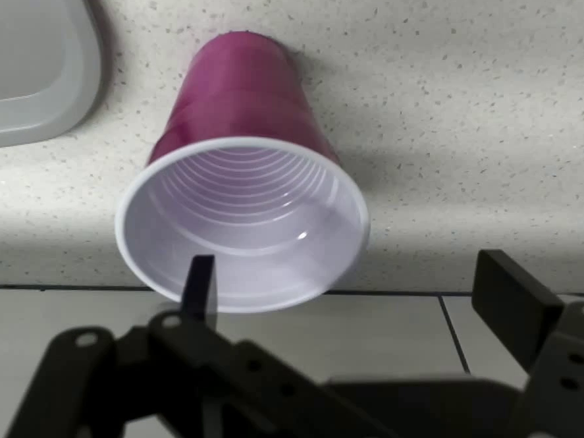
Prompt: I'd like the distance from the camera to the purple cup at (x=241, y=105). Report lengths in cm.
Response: 16.7 cm.

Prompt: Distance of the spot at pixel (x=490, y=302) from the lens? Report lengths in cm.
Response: 15.6 cm.

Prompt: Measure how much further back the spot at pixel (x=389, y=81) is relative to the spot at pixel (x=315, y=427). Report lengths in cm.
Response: 19.3 cm.

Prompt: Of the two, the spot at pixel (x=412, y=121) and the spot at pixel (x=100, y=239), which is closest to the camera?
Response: The spot at pixel (x=412, y=121).

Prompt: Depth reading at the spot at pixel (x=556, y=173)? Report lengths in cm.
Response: 32.7 cm.

